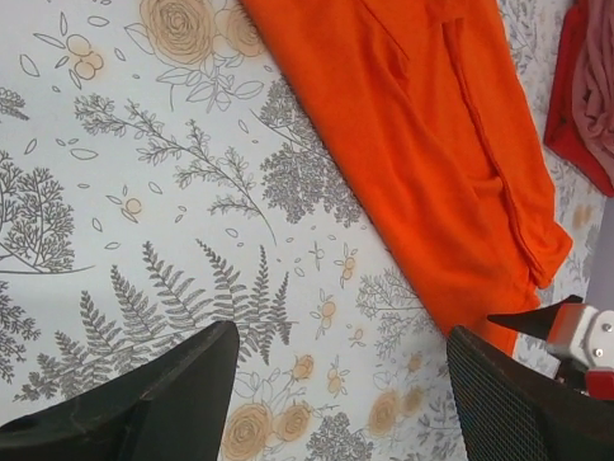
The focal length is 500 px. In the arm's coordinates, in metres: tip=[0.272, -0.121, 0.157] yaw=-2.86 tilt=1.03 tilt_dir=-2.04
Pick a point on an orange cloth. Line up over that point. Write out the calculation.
Orange cloth: pixel (391, 51)
Spot straight below the gripper: (123, 270)
Offset right in the image ≈ 0.180 m
Offset up in the image ≈ 0.126 m
Image right, in the arm's axes = (cos(yaw), sin(yaw)) = (cos(-2.86), sin(-2.86)) = (-0.961, -0.278)
Image up, in the arm's axes = (-sin(yaw), cos(yaw)) = (0.278, -0.961)
Move = offset right × image right + offset up × image up = 0.180 × (-0.961, -0.278) + 0.126 × (0.278, -0.961) = (-0.138, -0.171) m
Target = tip + move = (0.272, -0.121) + (-0.138, -0.171) = (0.134, -0.292) m
Length of the move = √((-0.138)² + (-0.171)²) = 0.220 m
Already lined up (within 0.02 m)? 0.220 ≥ 0.02, so no
